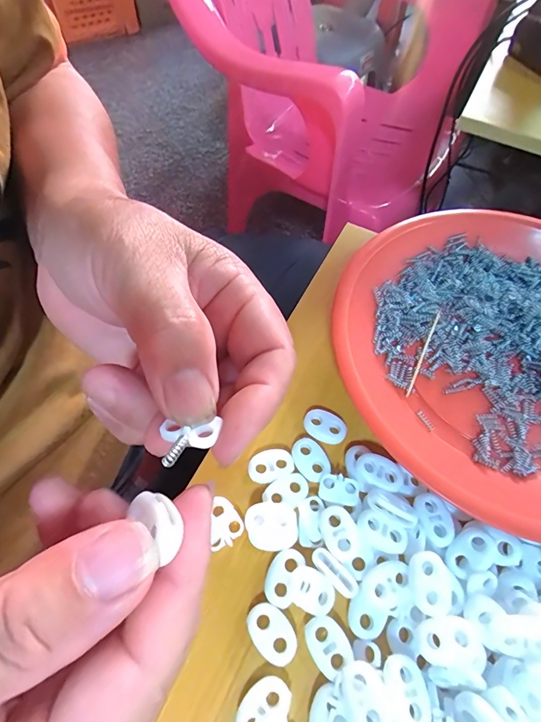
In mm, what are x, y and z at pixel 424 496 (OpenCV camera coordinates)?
(70, 62, 172)

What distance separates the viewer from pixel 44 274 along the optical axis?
15.0 centimetres

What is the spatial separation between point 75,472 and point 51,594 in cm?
15.8

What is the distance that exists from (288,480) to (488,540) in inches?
3.42

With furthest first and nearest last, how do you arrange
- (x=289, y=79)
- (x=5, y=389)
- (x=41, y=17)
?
(x=289, y=79) → (x=41, y=17) → (x=5, y=389)

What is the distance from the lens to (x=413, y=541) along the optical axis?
16.1 cm

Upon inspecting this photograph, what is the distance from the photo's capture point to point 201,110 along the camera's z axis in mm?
1474

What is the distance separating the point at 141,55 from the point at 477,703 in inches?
88.11

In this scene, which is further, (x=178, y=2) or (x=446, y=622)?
(x=178, y=2)

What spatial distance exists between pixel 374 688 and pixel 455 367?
152 millimetres

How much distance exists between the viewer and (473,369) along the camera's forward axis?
0.692ft

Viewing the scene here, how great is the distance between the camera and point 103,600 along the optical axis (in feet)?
0.270

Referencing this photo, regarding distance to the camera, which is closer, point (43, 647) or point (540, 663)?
point (43, 647)

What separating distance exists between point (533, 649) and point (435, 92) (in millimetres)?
790

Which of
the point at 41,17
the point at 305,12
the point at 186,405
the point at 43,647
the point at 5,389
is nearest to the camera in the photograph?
the point at 43,647

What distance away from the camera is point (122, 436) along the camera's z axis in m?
0.139

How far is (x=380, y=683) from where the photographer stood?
137mm

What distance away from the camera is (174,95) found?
5.245ft

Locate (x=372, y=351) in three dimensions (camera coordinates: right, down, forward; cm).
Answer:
(5.8, -0.5, 21.3)

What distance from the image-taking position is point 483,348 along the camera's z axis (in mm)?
213

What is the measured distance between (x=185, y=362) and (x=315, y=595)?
11.3cm

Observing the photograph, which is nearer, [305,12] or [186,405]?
[186,405]

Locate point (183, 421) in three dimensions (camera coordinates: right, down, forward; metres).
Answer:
(-0.026, 0.018, 0.113)
